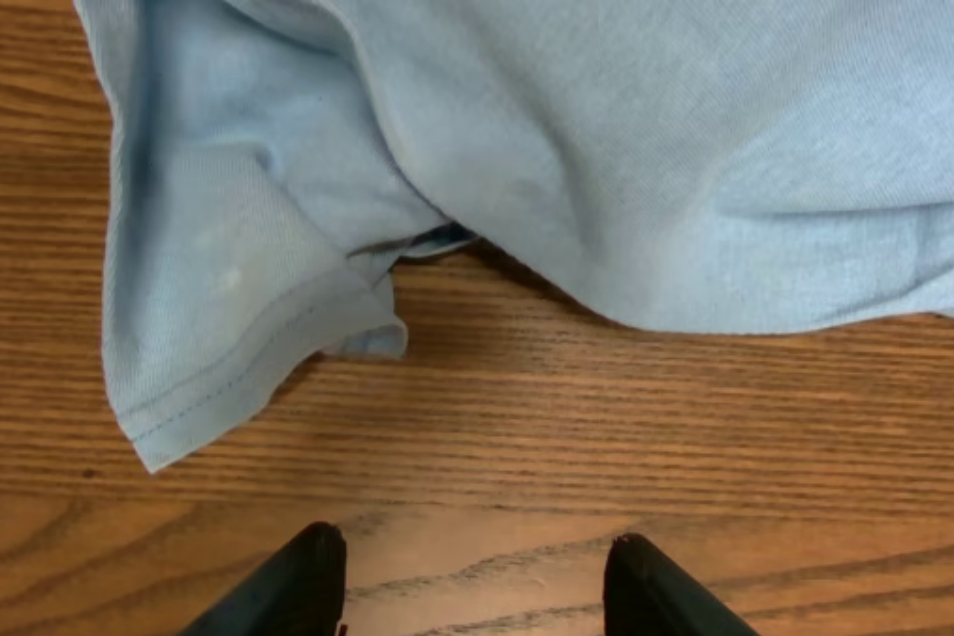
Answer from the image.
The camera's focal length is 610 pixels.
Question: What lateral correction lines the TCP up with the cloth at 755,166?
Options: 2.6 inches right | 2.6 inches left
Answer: 2.6 inches right

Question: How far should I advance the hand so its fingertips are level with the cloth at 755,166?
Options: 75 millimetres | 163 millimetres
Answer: 75 millimetres

